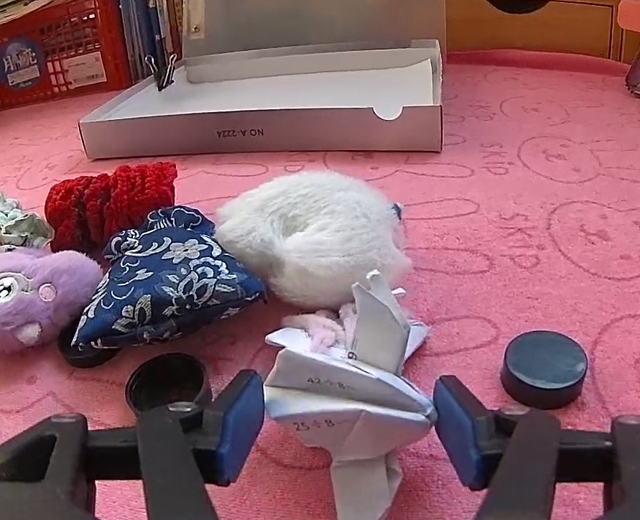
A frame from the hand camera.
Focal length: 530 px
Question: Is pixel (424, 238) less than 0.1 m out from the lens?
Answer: No

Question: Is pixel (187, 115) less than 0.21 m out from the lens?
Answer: No

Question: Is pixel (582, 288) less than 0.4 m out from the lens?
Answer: Yes

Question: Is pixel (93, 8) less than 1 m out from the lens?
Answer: Yes

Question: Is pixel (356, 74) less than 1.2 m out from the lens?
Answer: Yes

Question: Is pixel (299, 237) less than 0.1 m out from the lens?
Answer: No

